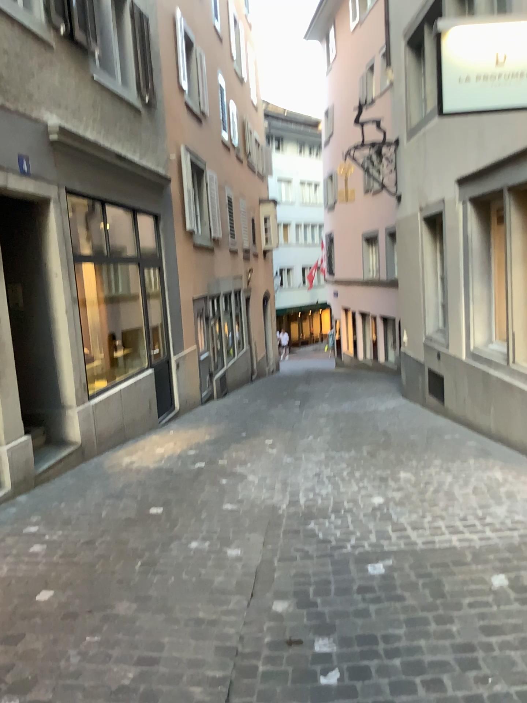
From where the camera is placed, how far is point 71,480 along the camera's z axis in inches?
194

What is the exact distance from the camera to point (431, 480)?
172 inches

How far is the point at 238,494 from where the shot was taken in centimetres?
437

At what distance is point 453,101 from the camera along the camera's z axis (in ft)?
12.9

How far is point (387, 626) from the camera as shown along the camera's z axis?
2.42m

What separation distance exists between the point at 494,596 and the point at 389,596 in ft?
1.49

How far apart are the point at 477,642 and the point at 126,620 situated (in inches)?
58.1

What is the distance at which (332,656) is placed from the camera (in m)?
2.25

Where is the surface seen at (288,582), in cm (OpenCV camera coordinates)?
(13, 118, 289)

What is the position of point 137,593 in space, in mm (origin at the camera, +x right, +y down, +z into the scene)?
(-610, 1216, 2836)

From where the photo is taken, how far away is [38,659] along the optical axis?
230cm

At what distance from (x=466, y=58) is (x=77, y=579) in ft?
12.8

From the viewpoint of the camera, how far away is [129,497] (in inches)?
172

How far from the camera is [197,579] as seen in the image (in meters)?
2.96

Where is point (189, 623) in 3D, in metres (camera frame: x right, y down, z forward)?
(-0.32, 1.22, 2.54)
